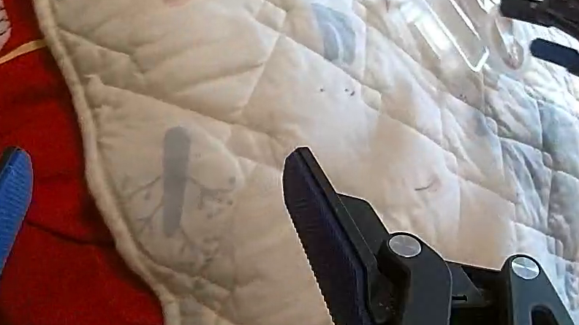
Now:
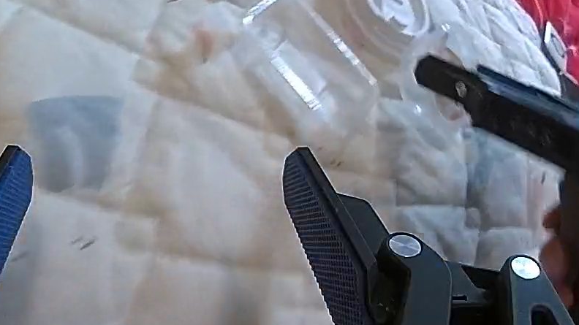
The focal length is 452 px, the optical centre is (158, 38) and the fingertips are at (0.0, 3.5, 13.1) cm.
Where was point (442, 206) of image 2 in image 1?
[527, 144]
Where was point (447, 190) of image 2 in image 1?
[529, 135]
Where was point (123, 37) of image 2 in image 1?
out of view
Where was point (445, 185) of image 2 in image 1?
[528, 131]
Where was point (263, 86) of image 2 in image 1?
[419, 36]
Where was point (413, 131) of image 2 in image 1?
[506, 91]
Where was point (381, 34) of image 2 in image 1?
[485, 21]
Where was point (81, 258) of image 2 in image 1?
[350, 101]
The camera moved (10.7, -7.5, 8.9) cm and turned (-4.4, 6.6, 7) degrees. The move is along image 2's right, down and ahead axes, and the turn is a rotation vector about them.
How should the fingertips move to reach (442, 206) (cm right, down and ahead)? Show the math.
In image 1: (527, 144)
Lens distortion: too large to triangulate
Depth by eye ≈ 22.8 cm
Right of the camera ≈ 17.8 cm
Down from the camera ≈ 10.5 cm
Offset = (right, down, depth) − fingertips = (17.8, 10.5, 22.8) − (0.0, 3.5, 13.1) = (17.8, 7.0, 9.7) cm
Between the fingers? no
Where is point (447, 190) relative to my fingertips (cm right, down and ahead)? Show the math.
In image 1: (529, 135)
Lens distortion: too large to triangulate
Depth by eye ≈ 23.5 cm
Right of the camera ≈ 18.5 cm
Down from the camera ≈ 9.8 cm
Offset = (right, down, depth) − fingertips = (18.5, 9.8, 23.5) − (0.0, 3.5, 13.1) = (18.5, 6.3, 10.4) cm
Between the fingers? no
